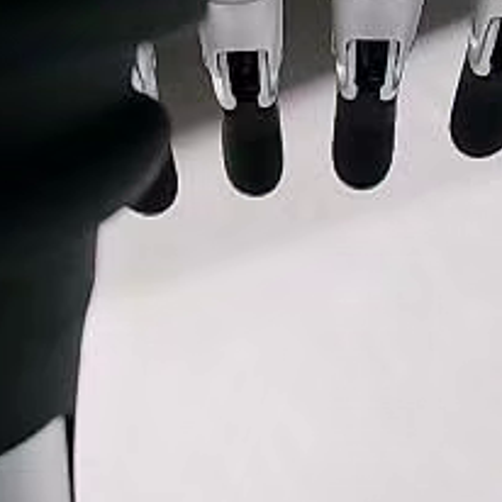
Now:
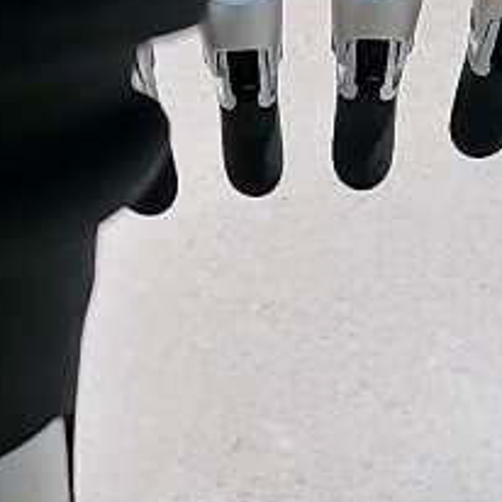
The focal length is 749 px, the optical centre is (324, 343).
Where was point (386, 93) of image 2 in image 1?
on the gripper
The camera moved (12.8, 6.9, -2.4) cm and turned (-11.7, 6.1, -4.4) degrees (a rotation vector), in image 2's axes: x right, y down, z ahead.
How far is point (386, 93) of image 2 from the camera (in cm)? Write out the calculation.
Same point in image 1: it moves with the camera, so can't triangulate
Estimated depth ≈ 14.9 cm
